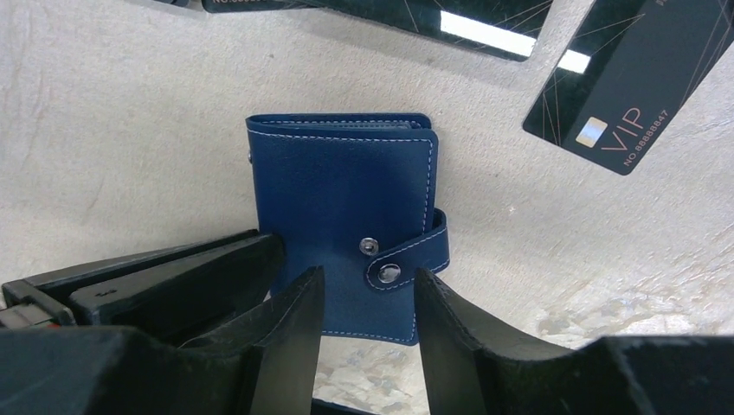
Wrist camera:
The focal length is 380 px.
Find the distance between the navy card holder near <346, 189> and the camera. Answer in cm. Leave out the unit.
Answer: 15.2
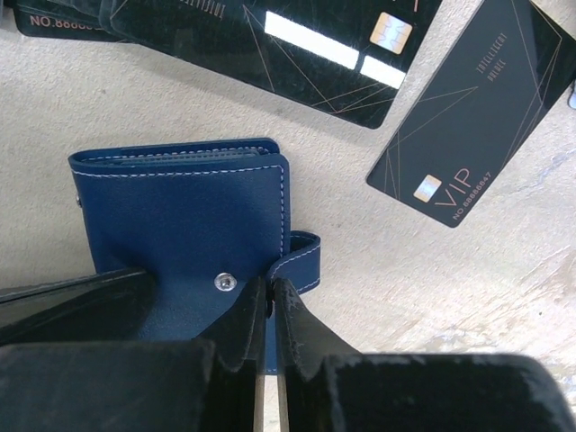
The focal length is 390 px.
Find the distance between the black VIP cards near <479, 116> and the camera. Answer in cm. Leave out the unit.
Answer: 15.9
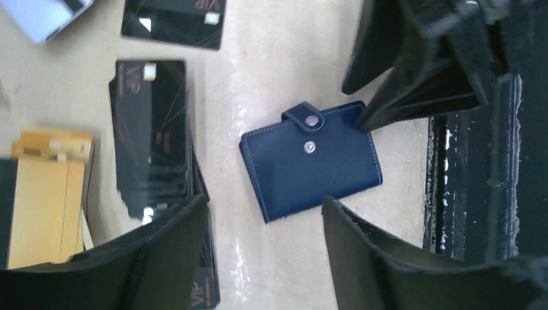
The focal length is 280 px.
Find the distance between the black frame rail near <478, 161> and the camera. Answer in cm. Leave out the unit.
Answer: 25.2
